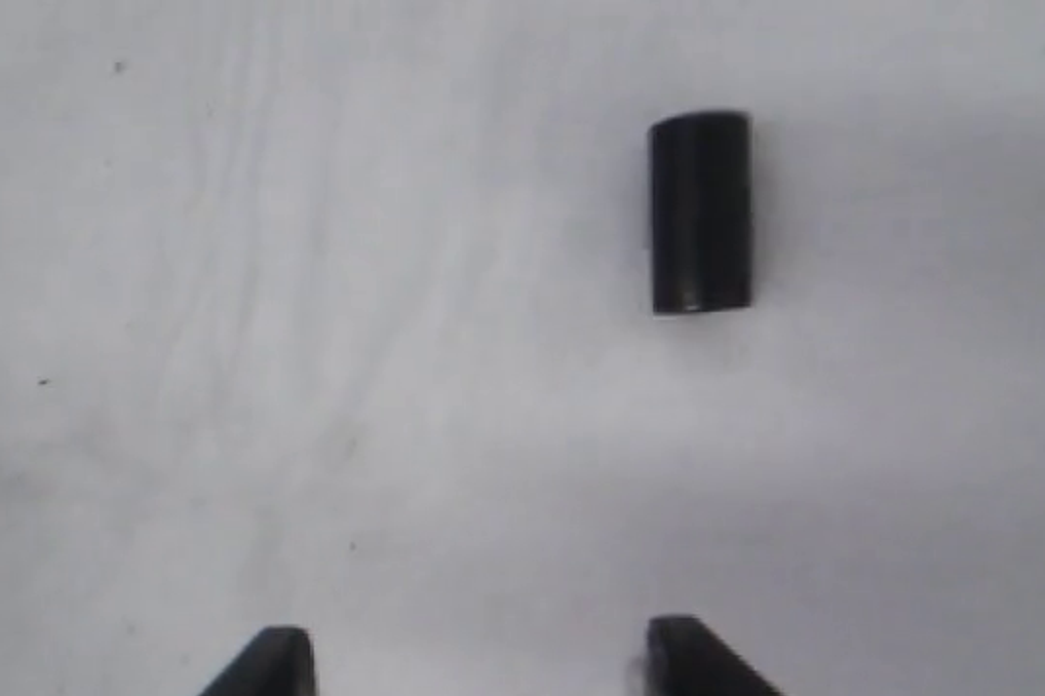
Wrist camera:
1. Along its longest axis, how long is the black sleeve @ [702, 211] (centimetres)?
About 3.5 centimetres
